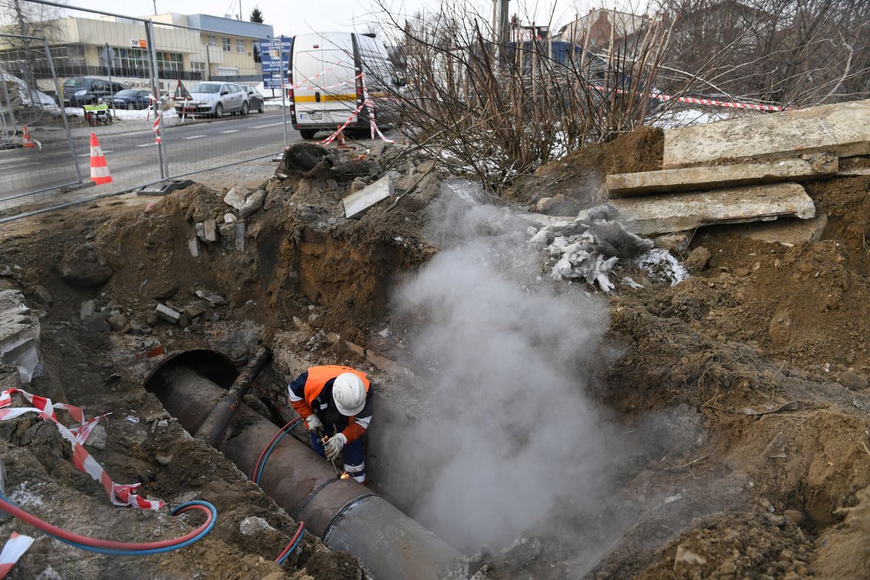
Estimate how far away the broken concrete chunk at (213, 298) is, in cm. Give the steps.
Edges: (196, 289), (226, 305)
Physical size ~ 37.7 cm
Size in pixels = sqrt((226 - 196)**2 + (305 - 289)**2) = 34 px
Focal length ~ 550 px
Depth = focal length * physical size / size in pixels = 550 * 37.7 / 34 = 609.9 cm
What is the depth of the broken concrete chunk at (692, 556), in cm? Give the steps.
Edges: (674, 558), (706, 560)
Physical size ~ 12.6 cm
Size in pixels = sqrt((706 - 674)**2 + (560 - 558)**2) = 32 px
Depth = focal length * physical size / size in pixels = 550 * 12.6 / 32 = 216.6 cm
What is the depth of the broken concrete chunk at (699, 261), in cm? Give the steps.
Edges: (687, 270), (708, 249)
Physical size ~ 23.5 cm
Size in pixels = sqrt((708 - 687)**2 + (270 - 249)**2) = 30 px
Depth = focal length * physical size / size in pixels = 550 * 23.5 / 30 = 430.8 cm
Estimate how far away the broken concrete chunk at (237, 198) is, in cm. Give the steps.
Edges: (243, 186), (232, 207)
Physical size ~ 26.8 cm
Size in pixels = sqrt((243 - 232)**2 + (207 - 186)**2) = 24 px
Depth = focal length * physical size / size in pixels = 550 * 26.8 / 24 = 614.2 cm
